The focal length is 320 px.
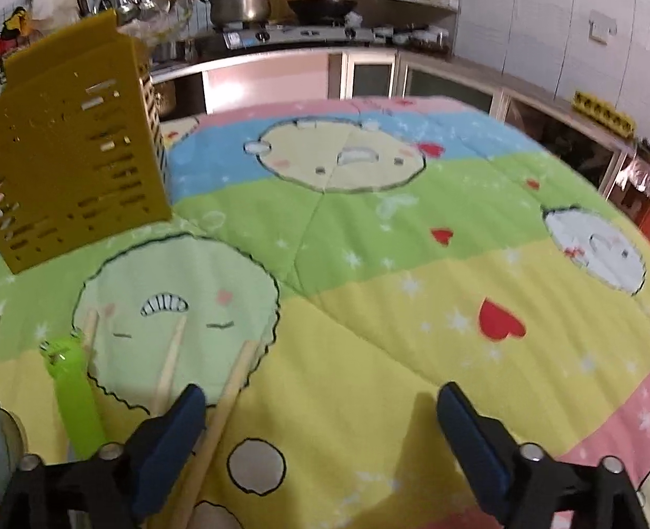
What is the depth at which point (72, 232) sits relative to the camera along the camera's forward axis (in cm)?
17.9

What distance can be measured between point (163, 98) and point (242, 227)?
1030 mm

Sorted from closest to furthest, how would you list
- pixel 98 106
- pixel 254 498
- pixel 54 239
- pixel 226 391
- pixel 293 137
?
pixel 254 498 → pixel 226 391 → pixel 98 106 → pixel 54 239 → pixel 293 137

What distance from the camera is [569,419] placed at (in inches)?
4.10

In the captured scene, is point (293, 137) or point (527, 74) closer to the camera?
point (293, 137)

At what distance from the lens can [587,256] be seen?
0.175 meters

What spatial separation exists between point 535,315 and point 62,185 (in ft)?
0.966

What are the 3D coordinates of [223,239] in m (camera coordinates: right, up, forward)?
(-0.060, 0.016, 0.187)

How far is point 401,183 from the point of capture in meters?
0.230

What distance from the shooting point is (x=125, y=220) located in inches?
7.69

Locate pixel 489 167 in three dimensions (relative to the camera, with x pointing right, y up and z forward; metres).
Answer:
(0.149, 0.091, 0.260)

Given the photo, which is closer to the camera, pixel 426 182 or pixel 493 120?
pixel 426 182

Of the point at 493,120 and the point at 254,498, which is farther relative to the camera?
the point at 493,120

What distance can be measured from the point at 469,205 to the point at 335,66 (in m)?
1.258

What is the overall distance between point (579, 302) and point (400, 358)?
0.122 m

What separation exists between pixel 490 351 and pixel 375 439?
0.067 metres

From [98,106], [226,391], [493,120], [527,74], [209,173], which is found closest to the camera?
[226,391]

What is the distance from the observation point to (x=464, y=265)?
0.169m

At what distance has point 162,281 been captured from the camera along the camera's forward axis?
161 mm

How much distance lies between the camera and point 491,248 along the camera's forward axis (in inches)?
7.06

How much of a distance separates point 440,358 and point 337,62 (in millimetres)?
1367

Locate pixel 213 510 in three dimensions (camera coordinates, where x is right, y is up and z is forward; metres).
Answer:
(-0.039, -0.086, 0.085)

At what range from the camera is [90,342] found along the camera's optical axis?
13.0 centimetres
